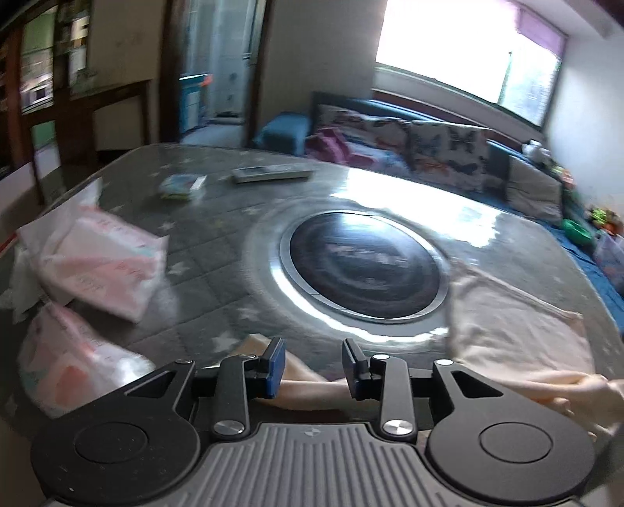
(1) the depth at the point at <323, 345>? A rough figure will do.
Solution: about 0.3 m
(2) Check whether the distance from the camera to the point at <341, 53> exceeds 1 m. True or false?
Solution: true
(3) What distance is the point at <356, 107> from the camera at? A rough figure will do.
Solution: about 1.7 m
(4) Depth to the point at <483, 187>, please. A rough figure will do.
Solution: about 1.8 m
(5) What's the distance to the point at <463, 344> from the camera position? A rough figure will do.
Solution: about 0.3 m
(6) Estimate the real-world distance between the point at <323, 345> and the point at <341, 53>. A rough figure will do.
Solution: about 2.0 m
